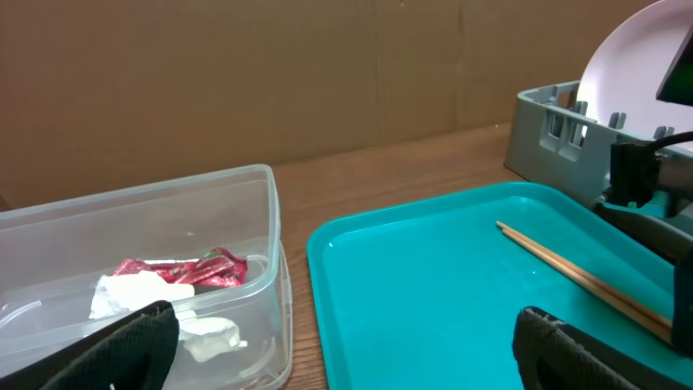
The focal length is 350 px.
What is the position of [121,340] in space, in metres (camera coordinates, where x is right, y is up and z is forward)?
(-0.047, -0.030, 0.072)

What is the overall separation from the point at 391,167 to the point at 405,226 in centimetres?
16.1

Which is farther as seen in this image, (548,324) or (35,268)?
(35,268)

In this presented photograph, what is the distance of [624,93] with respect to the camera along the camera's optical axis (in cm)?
42.9

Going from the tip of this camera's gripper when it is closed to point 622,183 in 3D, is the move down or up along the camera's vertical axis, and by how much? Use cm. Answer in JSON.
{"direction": "up", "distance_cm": 4.2}

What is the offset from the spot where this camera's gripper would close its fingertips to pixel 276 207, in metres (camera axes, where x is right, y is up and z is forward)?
(-0.055, 0.025, 0.183)

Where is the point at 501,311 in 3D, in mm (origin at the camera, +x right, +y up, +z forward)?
(129, -97, 293)

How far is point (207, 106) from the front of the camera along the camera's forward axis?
54.3cm

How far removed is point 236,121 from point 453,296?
1.389 ft

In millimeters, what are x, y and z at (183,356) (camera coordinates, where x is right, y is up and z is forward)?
(-104, -102, 221)

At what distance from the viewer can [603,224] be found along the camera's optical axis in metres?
0.353

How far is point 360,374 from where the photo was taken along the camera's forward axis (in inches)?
10.24

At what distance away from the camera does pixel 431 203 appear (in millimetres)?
420

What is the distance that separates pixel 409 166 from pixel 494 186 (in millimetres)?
146

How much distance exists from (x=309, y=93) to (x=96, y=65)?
0.985 feet

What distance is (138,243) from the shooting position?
357 millimetres

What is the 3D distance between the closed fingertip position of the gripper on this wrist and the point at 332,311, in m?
0.229

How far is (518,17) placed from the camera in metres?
0.570

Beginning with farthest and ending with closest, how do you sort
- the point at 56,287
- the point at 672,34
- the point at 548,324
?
1. the point at 672,34
2. the point at 56,287
3. the point at 548,324

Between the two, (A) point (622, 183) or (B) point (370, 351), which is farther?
(B) point (370, 351)

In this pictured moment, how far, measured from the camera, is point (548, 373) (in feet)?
0.267

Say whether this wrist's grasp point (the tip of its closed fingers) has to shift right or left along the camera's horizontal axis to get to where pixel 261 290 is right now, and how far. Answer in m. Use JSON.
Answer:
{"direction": "left", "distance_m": 0.049}

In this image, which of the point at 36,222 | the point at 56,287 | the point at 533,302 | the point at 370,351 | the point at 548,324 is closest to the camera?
the point at 548,324

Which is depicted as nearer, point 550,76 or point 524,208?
point 524,208

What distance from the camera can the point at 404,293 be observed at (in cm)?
32.3

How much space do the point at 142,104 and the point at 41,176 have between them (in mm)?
207

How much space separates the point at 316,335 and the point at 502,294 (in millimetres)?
166
